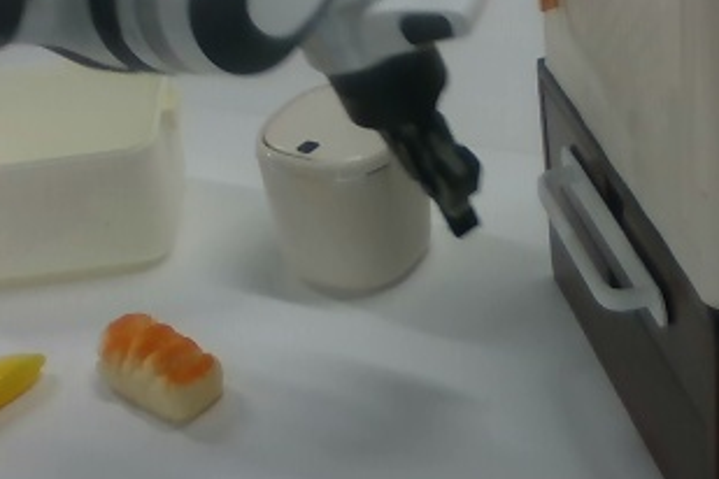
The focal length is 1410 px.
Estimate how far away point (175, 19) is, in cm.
76.9
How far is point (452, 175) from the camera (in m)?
0.92
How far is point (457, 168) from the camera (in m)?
0.92
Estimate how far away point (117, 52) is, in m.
0.83
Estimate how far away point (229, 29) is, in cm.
76.8
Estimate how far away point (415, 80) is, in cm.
90.1
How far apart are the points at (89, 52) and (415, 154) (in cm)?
23.1
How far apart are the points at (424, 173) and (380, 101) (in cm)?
7.8
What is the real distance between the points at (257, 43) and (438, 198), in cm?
24.3
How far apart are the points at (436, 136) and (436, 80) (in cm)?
3.8
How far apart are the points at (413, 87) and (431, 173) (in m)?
0.09
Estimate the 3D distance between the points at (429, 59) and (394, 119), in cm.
4.5
